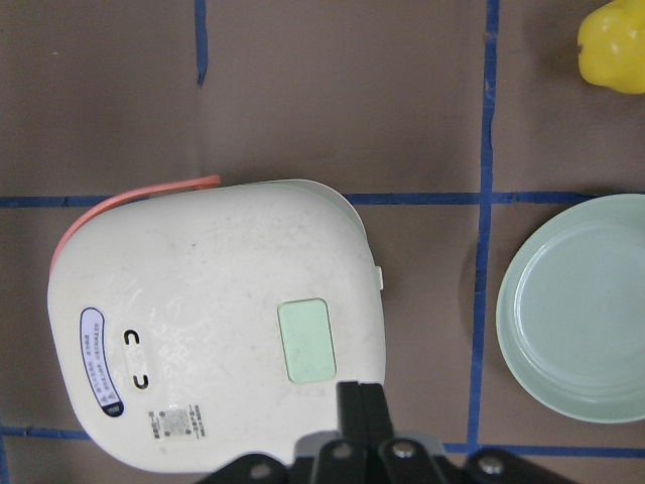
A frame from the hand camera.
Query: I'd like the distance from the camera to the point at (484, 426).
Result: 445 mm
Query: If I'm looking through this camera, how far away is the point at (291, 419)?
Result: 252 mm
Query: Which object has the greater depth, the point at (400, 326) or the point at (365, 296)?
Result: the point at (400, 326)
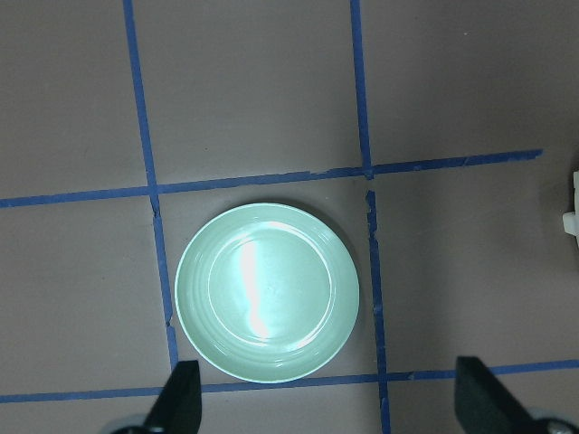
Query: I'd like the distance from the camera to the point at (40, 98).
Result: 469 mm
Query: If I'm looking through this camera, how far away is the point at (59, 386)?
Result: 512 mm
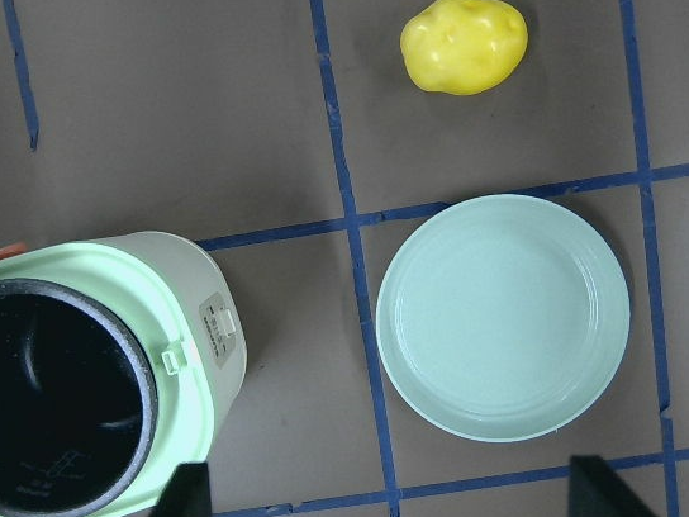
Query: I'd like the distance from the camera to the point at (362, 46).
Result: 466 mm
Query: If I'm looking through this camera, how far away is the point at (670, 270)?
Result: 482 mm
